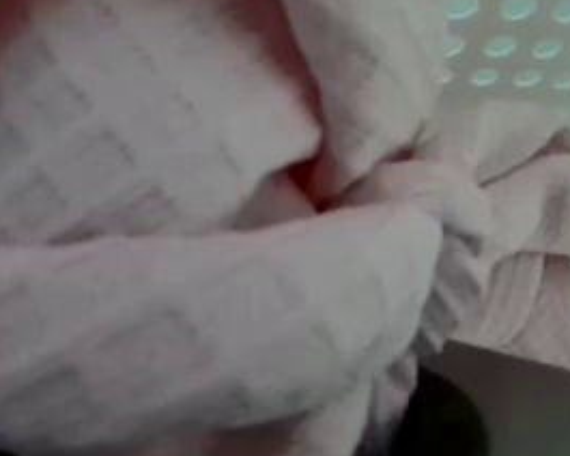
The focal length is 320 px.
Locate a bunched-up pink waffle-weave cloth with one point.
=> (125, 155)
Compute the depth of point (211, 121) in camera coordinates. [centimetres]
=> Approx. 7.6 cm.
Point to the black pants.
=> This photo doesn't show any black pants.
